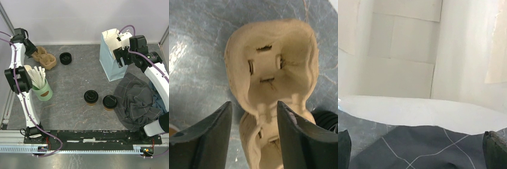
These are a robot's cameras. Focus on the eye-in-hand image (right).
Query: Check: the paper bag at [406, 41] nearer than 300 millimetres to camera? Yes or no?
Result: No
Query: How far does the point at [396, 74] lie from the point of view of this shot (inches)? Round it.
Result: Depth: 16 inches.
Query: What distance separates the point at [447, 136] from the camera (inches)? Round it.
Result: Maybe 16 inches.
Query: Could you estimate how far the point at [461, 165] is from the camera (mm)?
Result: I'd estimate 384 millimetres.
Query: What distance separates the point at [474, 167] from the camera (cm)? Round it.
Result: It's about 39 centimetres away.
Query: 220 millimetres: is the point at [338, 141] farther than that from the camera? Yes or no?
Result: No
